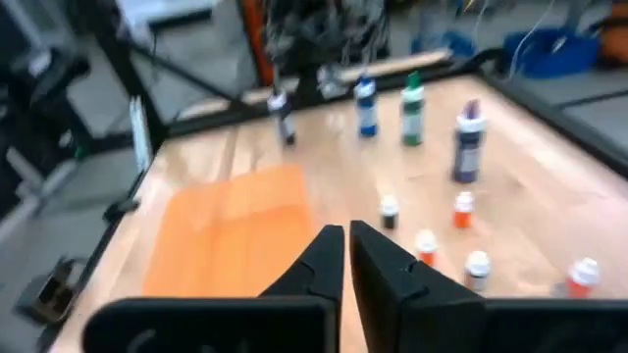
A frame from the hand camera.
If you crop this photo a little at a time from the top edge, which of the orange bottle near (463, 209) or the blue bottle near (472, 122) gets cut off first? Answer: the blue bottle
Hand placement for shoving the orange bottle near (463, 209) away from the gripper: left or right side of it, from the camera's view? Answer: left
